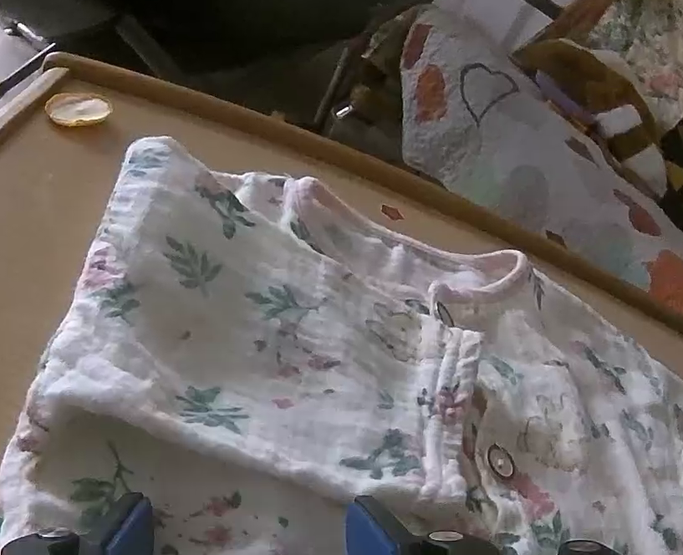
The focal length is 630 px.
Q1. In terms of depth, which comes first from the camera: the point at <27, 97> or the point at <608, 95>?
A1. point at <27, 97>

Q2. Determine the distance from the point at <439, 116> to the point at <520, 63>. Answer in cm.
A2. 24.5

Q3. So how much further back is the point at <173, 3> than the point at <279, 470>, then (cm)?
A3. 46.8

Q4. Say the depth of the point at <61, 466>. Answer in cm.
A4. 14.8

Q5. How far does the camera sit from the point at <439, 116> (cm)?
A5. 108.6

